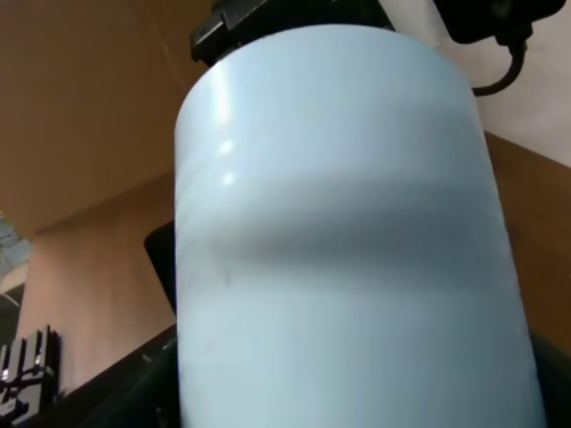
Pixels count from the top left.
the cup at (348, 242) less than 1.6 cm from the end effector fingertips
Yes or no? no
